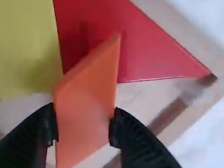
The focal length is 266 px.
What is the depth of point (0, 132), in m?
0.149
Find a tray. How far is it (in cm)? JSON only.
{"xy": [219, 74], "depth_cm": 12.9}
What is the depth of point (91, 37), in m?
0.119
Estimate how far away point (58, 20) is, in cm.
11.6
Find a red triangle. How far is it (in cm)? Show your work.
Pixel: (107, 24)
Edge pixels: (73, 66), (130, 1)
Size in the image = √((130 − 73)² + (66 − 1)²) = 86 px
True size ≈ 3.9 cm
Distance from the camera = focal length × true size ÷ size in the image = 266 × 3.9 ÷ 86 = 12.1 cm
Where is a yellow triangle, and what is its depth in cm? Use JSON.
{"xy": [12, 59], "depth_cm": 12.4}
